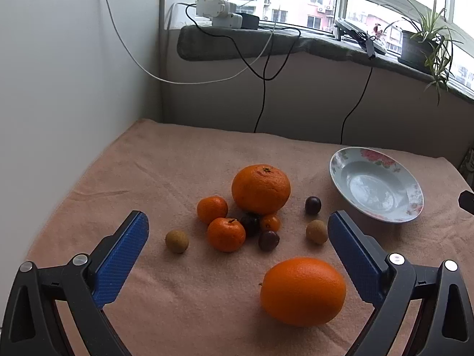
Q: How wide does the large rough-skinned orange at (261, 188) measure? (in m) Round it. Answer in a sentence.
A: To grasp the large rough-skinned orange at (261, 188), the gripper must open about 0.07 meters.
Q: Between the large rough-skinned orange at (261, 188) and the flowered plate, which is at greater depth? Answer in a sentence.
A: Of the two, the large rough-skinned orange at (261, 188) and the flowered plate, the farther is the flowered plate.
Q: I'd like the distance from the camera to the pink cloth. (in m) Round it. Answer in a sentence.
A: The distance between the camera and the pink cloth comes out to 0.16 meters.
